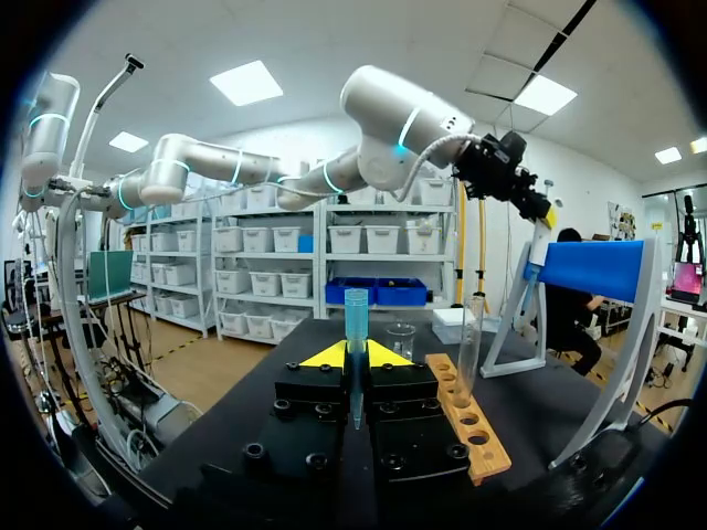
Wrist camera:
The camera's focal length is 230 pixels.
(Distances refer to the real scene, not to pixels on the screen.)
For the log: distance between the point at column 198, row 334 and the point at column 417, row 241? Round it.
~258 centimetres
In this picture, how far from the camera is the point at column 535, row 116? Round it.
~179 centimetres
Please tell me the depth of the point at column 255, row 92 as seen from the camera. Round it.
~177 centimetres
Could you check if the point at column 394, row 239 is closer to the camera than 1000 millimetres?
no
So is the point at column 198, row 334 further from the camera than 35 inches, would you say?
yes
